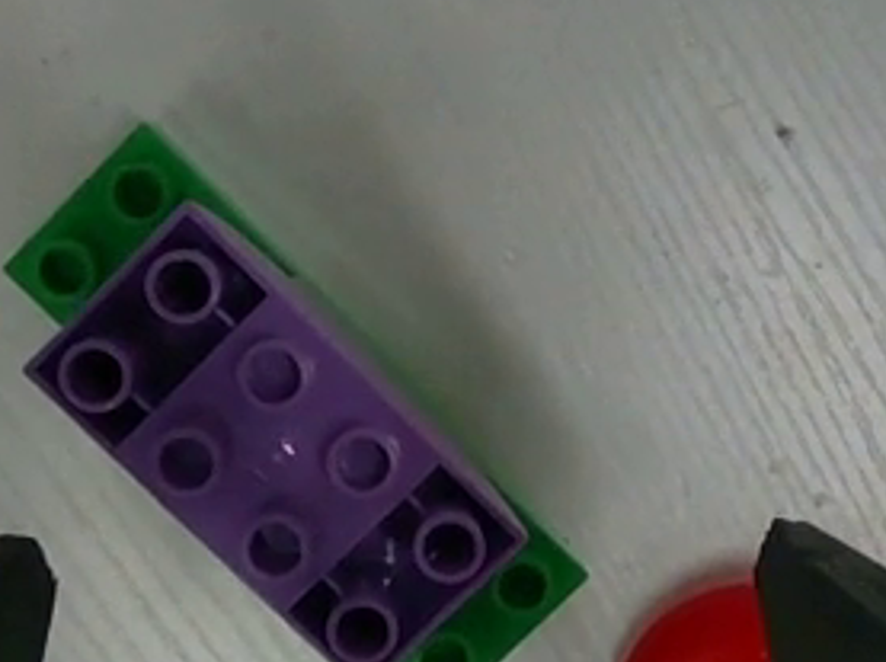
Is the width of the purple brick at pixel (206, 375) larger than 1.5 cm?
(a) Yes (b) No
a
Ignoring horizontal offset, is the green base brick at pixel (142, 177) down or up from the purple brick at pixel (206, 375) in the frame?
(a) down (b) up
b
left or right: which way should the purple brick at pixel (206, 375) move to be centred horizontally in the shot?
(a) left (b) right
b
